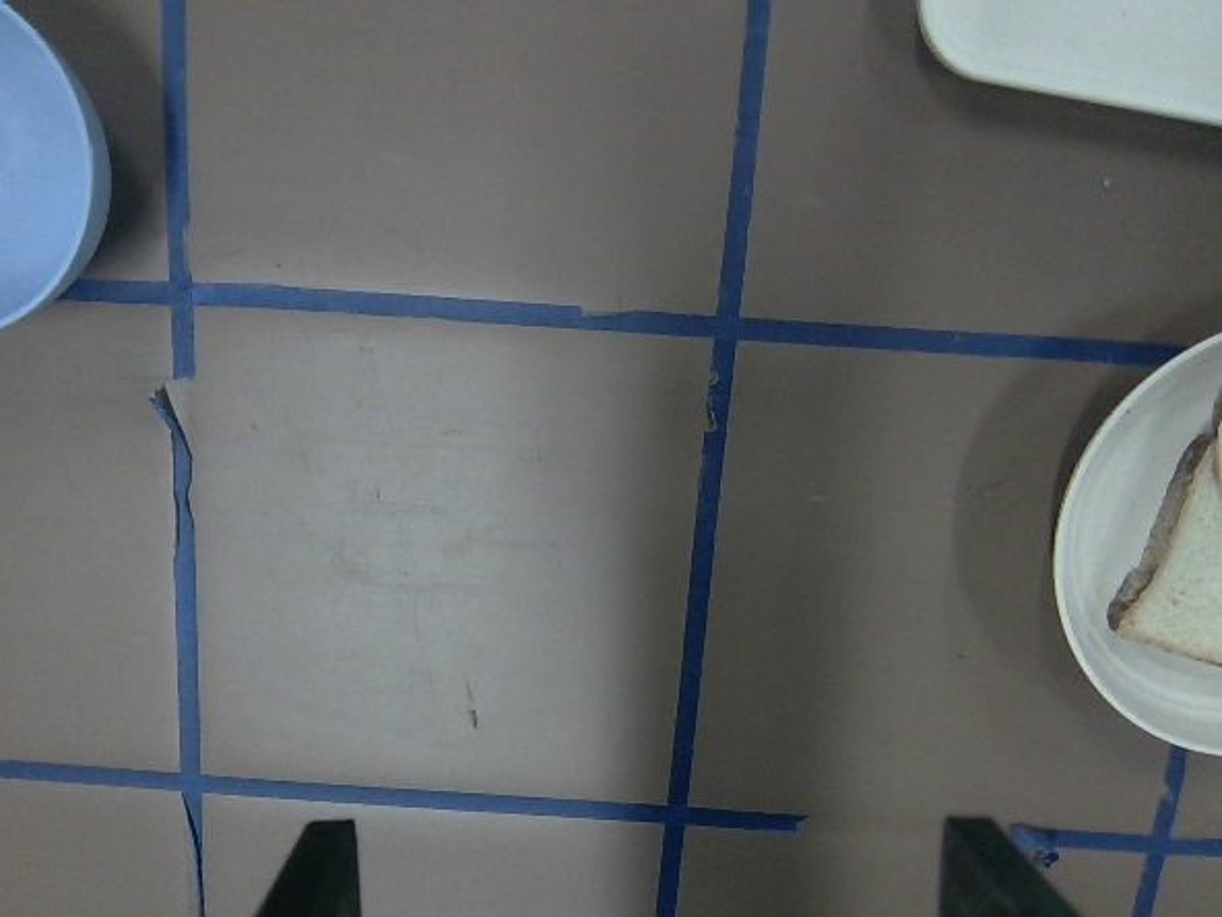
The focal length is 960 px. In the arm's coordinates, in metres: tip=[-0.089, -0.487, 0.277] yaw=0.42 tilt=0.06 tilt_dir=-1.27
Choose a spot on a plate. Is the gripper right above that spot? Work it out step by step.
Plate: pixel (1169, 692)
Spot straight below the gripper: (603, 515)
Gap right in the picture ≈ 0.261 m
Gap up in the picture ≈ -0.086 m
Picture right, in the arm's axes = (cos(yaw), sin(yaw)) = (cos(0.42), sin(0.42)) = (0.913, 0.408)
Picture up, in the arm's axes = (-sin(yaw), cos(yaw)) = (-0.408, 0.913)
Move = gap right × picture right + gap up × picture up = 0.261 × (0.913, 0.408) + (-0.086) × (-0.408, 0.913) = (0.273, 0.028) m
New position = tip + move = (-0.089, -0.487) + (0.273, 0.028) = (0.184, -0.459) m
Distance to move = √(0.273² + 0.028²) = 0.274 m
Lined up (within 0.02 m)? 0.274 ≥ 0.02, so no
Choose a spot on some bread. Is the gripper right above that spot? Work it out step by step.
Bread: pixel (1165, 608)
Spot straight below the gripper: (603, 515)
Gap right in the picture ≈ 0.247 m
Gap up in the picture ≈ -0.040 m
Picture right, in the arm's axes = (cos(yaw), sin(yaw)) = (cos(0.42), sin(0.42)) = (0.913, 0.408)
Picture up, in the arm's axes = (-sin(yaw), cos(yaw)) = (-0.408, 0.913)
Move = gap right × picture right + gap up × picture up = 0.247 × (0.913, 0.408) + (-0.040) × (-0.408, 0.913) = (0.242, 0.064) m
New position = tip + move = (-0.089, -0.487) + (0.242, 0.064) = (0.153, -0.423) m
Distance to move = √(0.242² + 0.064²) = 0.250 m
Lined up (within 0.02 m)? 0.250 ≥ 0.02, so no
